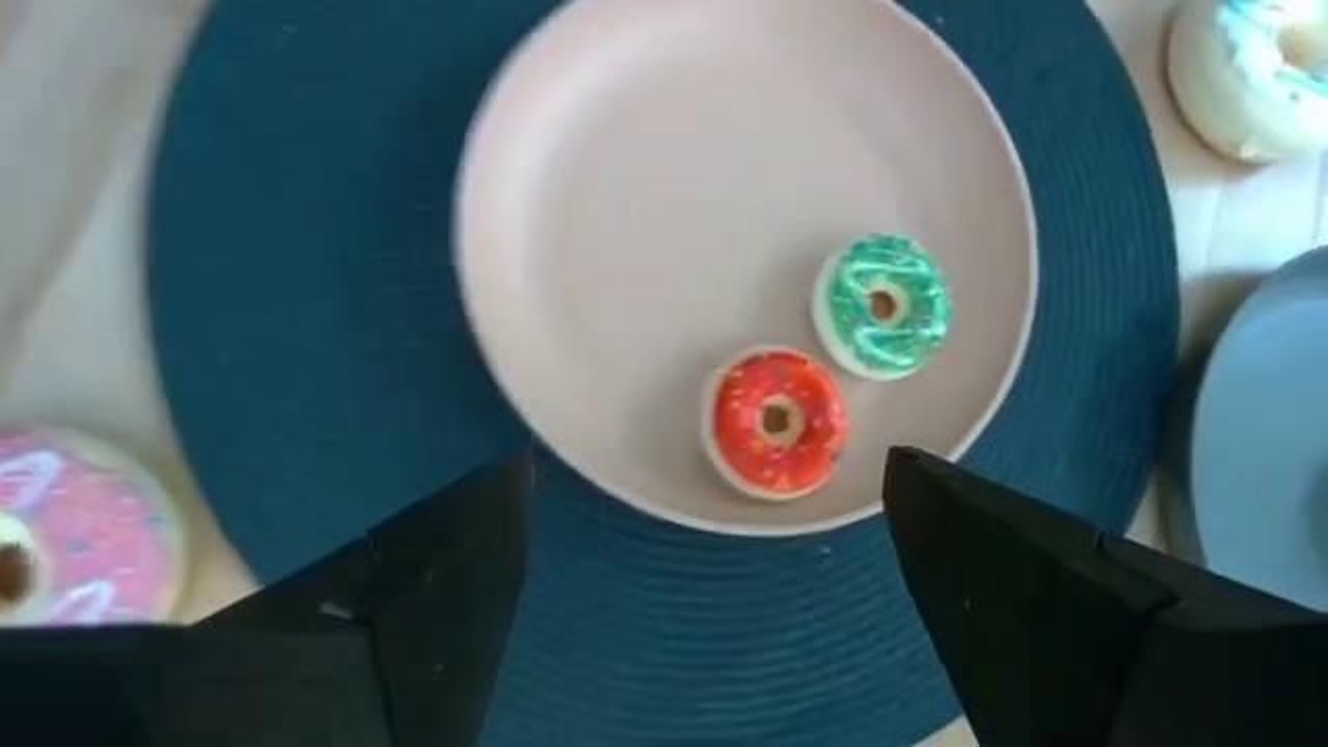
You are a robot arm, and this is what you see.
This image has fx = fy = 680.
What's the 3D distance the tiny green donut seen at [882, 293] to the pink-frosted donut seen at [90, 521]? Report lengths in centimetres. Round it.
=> 25 centimeters.
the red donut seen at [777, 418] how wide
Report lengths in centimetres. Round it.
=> 5 centimeters.
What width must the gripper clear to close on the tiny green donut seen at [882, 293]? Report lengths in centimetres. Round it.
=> 5 centimeters.
